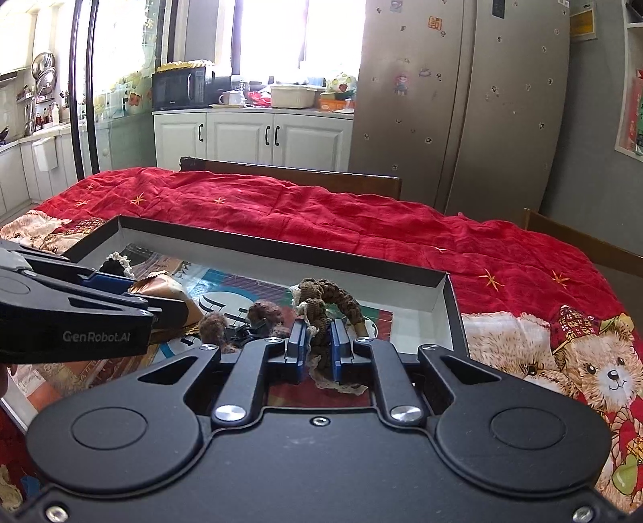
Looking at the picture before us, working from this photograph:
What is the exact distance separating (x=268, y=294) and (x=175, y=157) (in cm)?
190.5

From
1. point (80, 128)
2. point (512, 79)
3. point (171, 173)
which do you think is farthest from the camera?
point (80, 128)

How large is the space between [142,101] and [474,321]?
2271 millimetres

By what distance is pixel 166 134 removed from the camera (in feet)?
5.539

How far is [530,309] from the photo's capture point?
231mm

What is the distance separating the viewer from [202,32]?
162.4cm

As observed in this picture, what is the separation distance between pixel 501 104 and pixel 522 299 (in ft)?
3.519

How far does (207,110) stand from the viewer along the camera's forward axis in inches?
60.98

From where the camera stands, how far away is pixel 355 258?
9.00 inches

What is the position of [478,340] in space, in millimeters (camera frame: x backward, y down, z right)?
(-203, 68, 124)

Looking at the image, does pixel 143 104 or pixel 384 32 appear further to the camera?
pixel 143 104

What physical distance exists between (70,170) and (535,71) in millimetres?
3118

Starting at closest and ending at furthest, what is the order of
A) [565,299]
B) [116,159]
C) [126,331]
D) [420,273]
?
[126,331], [420,273], [565,299], [116,159]

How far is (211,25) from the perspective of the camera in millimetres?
1587

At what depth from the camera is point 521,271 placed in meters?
0.286

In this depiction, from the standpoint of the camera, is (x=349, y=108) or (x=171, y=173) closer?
(x=171, y=173)

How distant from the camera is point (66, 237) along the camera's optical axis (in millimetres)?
284

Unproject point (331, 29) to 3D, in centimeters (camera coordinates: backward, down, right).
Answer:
(-156.5, -146.9, 7.8)

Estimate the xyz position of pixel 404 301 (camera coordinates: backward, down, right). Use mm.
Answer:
(-225, 38, 66)

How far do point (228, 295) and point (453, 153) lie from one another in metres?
1.138

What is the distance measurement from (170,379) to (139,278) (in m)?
0.196

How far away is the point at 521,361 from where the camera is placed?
0.596 ft

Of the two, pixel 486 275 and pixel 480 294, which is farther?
pixel 486 275
